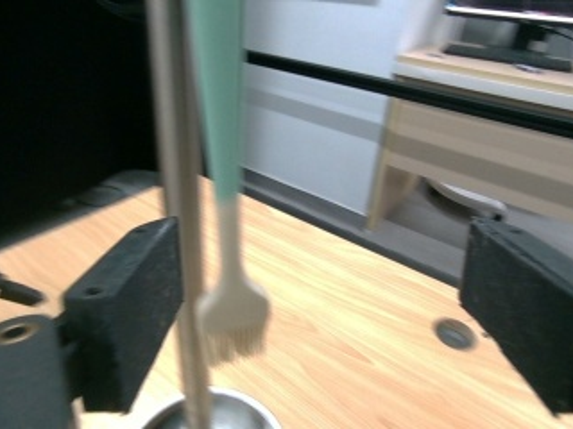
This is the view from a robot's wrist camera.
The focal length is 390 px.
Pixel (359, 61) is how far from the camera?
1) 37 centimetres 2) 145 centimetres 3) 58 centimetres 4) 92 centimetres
2) 145 centimetres
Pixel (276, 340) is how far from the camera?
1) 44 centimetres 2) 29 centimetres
1) 44 centimetres
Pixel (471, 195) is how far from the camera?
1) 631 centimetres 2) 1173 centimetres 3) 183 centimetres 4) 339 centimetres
3) 183 centimetres
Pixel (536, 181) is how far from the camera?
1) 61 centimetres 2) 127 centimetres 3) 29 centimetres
2) 127 centimetres
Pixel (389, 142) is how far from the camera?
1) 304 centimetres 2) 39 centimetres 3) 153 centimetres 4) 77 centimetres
3) 153 centimetres
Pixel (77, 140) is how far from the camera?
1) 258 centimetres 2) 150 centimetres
2) 150 centimetres
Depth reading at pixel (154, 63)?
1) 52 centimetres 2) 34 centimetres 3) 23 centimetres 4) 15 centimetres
4) 15 centimetres
